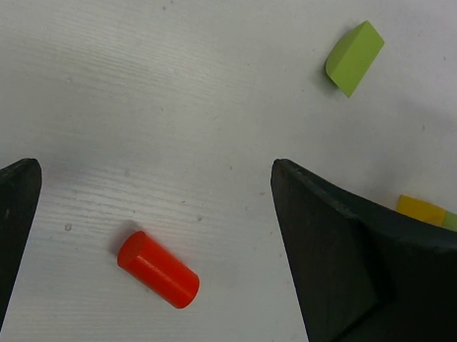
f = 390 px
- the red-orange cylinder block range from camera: 0.221 m
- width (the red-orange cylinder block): 0.023 m
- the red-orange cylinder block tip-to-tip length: 0.054 m
